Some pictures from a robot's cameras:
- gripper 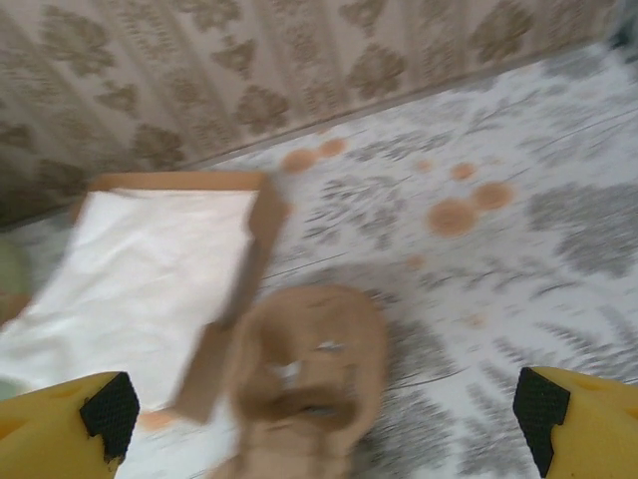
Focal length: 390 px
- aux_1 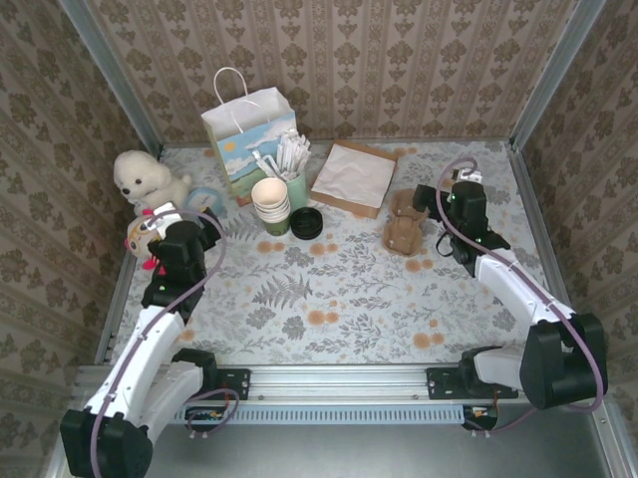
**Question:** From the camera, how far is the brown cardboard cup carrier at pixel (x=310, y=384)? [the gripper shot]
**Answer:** The camera is 11.2 inches from the brown cardboard cup carrier at pixel (x=310, y=384).

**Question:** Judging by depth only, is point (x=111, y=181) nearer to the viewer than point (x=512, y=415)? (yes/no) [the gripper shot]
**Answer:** No

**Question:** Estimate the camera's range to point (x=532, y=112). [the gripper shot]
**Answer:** I'd estimate 15.0 inches.

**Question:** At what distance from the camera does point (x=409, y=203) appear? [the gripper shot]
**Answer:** 14.1 inches.

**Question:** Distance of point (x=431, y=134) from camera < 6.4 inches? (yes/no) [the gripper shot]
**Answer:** No

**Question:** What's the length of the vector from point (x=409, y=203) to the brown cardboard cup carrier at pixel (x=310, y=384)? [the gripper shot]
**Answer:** I get 7.1 inches.

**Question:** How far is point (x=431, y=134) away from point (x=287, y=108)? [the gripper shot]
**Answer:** They're about 6.9 inches apart.

